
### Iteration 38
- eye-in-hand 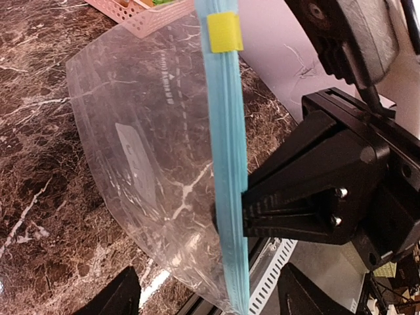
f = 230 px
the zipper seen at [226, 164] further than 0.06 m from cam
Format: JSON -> {"result": true}

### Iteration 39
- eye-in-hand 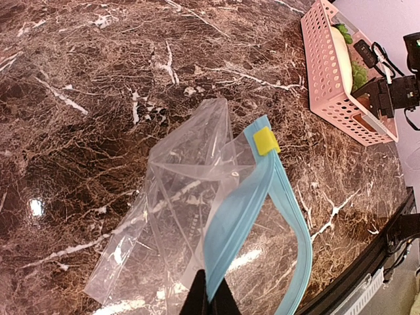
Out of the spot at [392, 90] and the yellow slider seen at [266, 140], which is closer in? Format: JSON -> {"result": "yellow slider seen at [266, 140]"}

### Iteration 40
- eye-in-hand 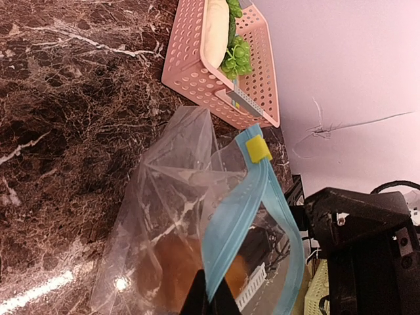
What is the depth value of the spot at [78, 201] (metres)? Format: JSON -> {"result_m": 0.190}
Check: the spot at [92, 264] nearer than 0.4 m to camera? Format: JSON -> {"result": true}

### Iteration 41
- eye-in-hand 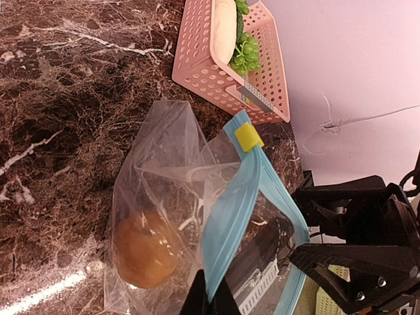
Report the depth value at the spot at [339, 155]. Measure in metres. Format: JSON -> {"result_m": 0.603}
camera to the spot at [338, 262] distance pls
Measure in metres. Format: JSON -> {"result_m": 0.106}
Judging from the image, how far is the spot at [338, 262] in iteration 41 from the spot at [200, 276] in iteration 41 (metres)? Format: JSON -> {"result_m": 0.084}
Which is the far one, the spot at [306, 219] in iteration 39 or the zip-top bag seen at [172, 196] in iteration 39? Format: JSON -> {"result": "spot at [306, 219] in iteration 39"}

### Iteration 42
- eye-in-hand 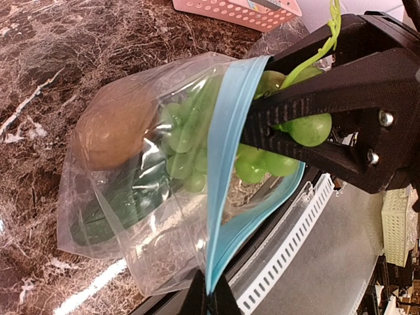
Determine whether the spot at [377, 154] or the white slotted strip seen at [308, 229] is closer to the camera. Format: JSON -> {"result": "spot at [377, 154]"}
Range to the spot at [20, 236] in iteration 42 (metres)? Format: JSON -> {"result_m": 0.145}
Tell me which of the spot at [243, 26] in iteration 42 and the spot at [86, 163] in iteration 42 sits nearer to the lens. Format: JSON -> {"result": "spot at [86, 163] in iteration 42"}
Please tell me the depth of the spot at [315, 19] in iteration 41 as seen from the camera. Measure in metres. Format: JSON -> {"result_m": 0.525}
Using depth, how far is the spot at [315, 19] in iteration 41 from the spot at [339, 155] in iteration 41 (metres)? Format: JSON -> {"result_m": 0.419}
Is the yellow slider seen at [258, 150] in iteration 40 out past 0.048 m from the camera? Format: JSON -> {"result": true}
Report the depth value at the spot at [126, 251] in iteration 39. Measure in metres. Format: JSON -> {"result_m": 0.197}
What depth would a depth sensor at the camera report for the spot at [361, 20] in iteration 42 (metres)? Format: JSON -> {"result_m": 0.078}
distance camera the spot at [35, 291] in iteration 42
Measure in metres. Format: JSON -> {"result_m": 0.139}
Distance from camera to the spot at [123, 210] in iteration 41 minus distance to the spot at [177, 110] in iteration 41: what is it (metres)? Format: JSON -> {"result_m": -0.074}
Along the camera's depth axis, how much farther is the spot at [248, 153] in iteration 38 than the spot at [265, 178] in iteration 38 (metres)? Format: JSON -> {"result_m": 0.355}
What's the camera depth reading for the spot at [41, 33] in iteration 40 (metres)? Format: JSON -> {"result_m": 0.169}
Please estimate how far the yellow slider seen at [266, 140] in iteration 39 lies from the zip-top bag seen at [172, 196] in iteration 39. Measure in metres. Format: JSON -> {"result_m": 0.137}
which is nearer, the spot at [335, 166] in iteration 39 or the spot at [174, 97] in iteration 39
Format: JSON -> {"result": "spot at [174, 97] in iteration 39"}
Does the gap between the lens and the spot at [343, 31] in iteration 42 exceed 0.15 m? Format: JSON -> {"result": false}
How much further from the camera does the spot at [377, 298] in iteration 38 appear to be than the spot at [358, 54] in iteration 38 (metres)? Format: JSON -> {"result_m": 0.444}
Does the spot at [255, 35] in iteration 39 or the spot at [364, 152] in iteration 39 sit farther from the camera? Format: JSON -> {"result": "spot at [364, 152] in iteration 39"}
